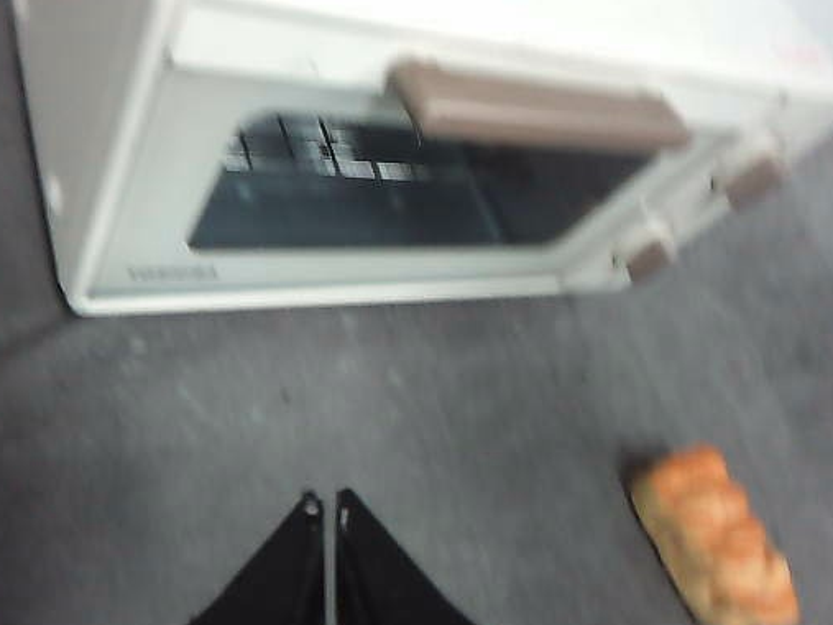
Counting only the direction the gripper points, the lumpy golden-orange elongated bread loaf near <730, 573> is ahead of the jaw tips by 22.5 cm.
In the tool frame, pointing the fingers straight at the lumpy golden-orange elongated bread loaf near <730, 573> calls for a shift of 21.1 cm to the right and 18.8 cm down.
